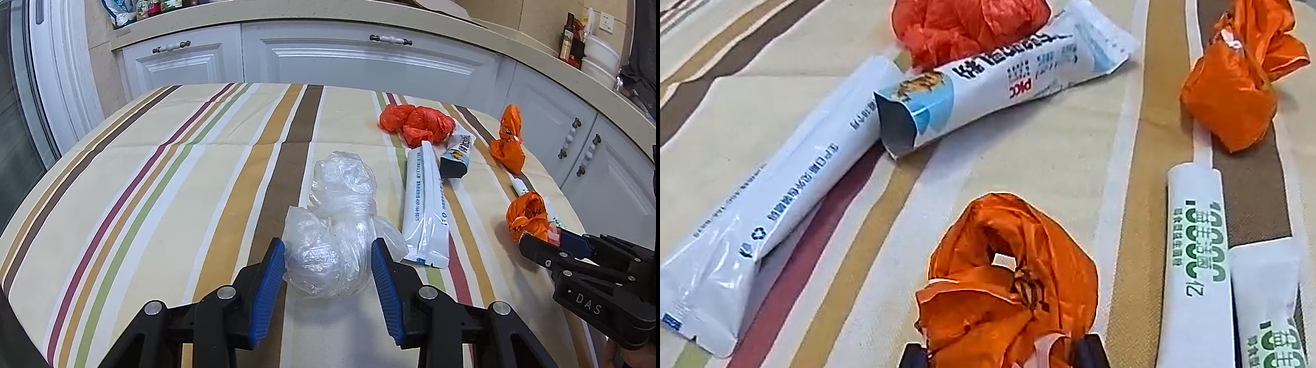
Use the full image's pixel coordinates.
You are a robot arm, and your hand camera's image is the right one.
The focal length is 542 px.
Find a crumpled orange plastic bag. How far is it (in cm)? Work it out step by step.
Position in the image: (1006, 329)
Opposite edges: (917, 305), (1076, 339)
Size in the image = √((1076 − 917)² + (339 − 305)²) = 163 px
Actual size ≈ 3.4 cm
Depth = focal length × actual size / size in the image = 542 × 3.4 / 163 = 11.3 cm
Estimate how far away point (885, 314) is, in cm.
15.8
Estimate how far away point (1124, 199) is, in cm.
18.7
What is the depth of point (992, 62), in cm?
19.7
